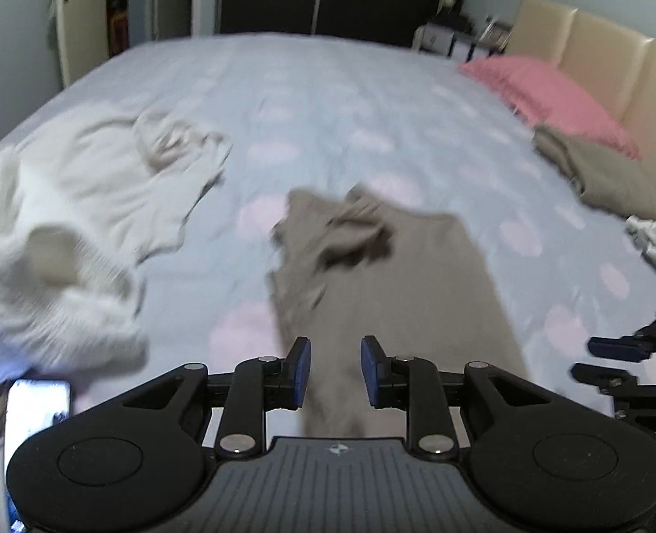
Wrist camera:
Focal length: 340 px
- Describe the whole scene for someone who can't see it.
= A black two-fingered gripper reaches over a bed with a pale bedspread patterned with soft pink spots. A brown garment lies in the middle, with crumpled white fabric to the left and another brown folded item to the right near a pink pillow. A padded cream headboard is at the right, and a lit screen shows at the lower left.
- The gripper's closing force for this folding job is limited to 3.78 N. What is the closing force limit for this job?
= 3.78 N
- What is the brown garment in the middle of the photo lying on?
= The bed, on the patterned bedspread.
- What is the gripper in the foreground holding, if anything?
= Nothing; its jaws are open and empty.
- Depth of the shirt located at (395, 288) from the viewer? Measure in mm. Roughly is fine.
= 299
